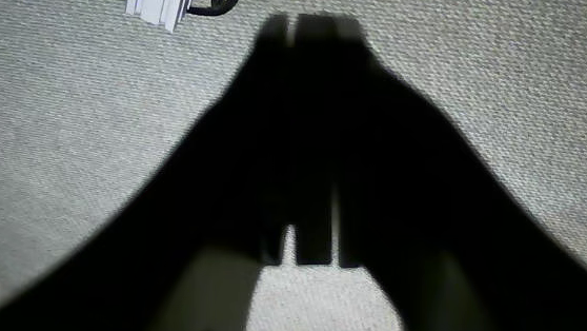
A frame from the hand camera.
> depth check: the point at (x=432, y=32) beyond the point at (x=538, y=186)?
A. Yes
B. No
B.
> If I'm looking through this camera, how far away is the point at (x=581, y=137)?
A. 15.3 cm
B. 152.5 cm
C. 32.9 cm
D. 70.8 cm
D.
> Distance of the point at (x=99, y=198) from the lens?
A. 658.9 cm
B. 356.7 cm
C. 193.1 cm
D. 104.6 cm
D.
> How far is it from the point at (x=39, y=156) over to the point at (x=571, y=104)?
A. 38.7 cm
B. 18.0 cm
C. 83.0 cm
C.
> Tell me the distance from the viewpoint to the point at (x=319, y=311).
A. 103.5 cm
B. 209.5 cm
A.
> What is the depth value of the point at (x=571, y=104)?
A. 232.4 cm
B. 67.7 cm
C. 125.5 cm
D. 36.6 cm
B.
